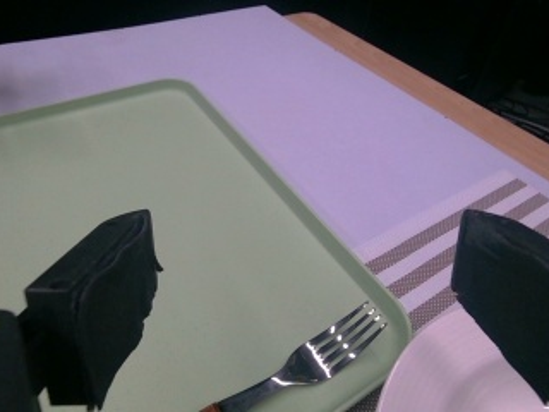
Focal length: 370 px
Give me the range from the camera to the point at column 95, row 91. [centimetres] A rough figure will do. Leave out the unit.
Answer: 43
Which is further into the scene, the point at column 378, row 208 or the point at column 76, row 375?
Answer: point at column 378, row 208
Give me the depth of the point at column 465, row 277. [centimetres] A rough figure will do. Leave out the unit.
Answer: 9
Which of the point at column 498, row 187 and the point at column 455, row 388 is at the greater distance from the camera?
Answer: point at column 498, row 187
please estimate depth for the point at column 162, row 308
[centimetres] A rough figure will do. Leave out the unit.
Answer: 24
